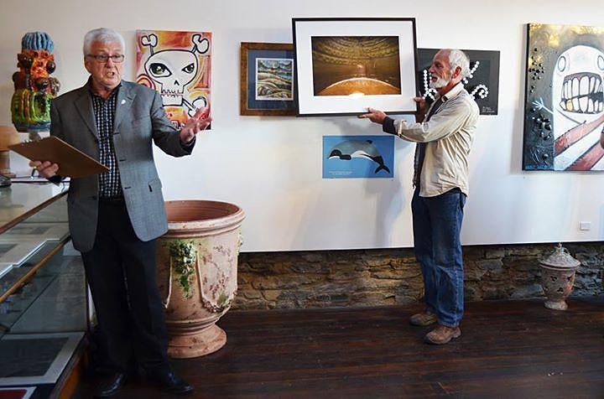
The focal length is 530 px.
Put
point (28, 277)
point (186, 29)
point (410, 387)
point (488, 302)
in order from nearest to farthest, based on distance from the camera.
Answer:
point (28, 277)
point (410, 387)
point (186, 29)
point (488, 302)

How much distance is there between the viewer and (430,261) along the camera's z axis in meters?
3.21

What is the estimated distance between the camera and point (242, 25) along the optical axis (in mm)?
3162

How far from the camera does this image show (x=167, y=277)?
2.70 meters

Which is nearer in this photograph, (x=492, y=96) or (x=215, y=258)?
(x=215, y=258)

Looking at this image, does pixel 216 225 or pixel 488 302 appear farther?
pixel 488 302

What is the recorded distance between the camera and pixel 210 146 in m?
3.23

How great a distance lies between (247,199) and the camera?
3.31 metres

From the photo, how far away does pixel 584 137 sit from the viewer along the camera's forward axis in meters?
3.56

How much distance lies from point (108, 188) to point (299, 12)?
165 cm

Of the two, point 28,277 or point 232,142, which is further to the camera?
point 232,142

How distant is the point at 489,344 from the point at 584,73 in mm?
1886

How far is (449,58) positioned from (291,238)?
1424 mm

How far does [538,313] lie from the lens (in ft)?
11.5

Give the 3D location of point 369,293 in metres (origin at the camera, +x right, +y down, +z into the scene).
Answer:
(0.45, 0.63, 3.59)

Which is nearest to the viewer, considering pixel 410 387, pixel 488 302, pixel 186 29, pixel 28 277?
pixel 28 277

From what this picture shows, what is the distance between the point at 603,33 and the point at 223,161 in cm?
261

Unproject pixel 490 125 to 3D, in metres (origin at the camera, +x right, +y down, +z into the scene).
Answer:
(1.22, -0.48, 3.48)

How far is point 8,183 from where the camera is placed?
8.37ft

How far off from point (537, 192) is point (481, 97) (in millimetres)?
771

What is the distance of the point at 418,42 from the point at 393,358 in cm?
190

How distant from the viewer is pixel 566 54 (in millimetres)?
3463

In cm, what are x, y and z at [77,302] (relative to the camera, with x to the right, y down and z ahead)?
(-114, 52, 271)
